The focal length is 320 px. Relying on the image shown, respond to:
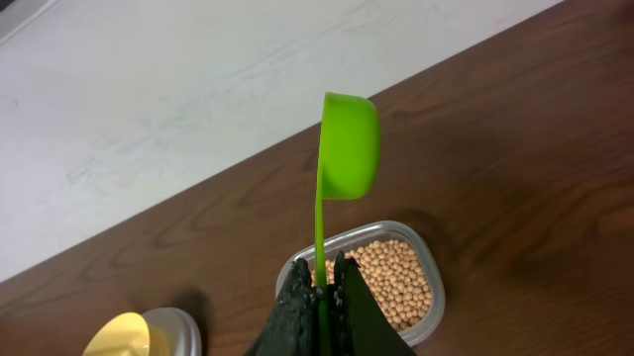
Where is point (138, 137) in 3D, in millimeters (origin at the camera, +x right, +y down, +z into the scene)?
(-313, -68, 569)

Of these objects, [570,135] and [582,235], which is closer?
[582,235]

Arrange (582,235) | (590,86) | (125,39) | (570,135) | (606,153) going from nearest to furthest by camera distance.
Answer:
(582,235) → (606,153) → (570,135) → (590,86) → (125,39)

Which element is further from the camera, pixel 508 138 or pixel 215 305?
pixel 215 305

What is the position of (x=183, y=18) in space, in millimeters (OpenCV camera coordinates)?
(-184, -224, 452)

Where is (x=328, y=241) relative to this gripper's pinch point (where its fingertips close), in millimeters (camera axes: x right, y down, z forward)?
(16, 36, 251)

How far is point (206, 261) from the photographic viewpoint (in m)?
0.520

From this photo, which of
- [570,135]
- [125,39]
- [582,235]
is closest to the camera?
[582,235]

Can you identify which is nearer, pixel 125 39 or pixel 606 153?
pixel 606 153

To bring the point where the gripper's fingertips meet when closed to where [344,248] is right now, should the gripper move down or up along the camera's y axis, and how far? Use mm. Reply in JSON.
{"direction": "down", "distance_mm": 43}

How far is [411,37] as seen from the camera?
51.8 cm

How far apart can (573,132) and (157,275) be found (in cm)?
64.5

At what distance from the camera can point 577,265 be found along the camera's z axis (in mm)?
295

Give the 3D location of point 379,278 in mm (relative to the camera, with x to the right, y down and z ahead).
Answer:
(66, 102, 319)

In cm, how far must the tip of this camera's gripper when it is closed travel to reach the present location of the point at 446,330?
28.0

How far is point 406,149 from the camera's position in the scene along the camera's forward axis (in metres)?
0.472

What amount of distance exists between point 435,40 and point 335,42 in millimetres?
168

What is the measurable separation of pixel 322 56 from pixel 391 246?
33.2cm

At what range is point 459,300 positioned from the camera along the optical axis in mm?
323

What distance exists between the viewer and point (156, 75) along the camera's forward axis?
1.637 ft

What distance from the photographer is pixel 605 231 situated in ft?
0.987

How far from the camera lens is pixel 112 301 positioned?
1.867 feet

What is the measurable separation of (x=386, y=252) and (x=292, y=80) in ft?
1.103

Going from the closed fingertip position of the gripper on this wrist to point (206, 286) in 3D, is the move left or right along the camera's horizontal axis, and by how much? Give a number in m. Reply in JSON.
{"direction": "left", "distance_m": 0.163}

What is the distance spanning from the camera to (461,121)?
45.7 centimetres

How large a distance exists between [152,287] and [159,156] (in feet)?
0.768

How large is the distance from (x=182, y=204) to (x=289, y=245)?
296 millimetres
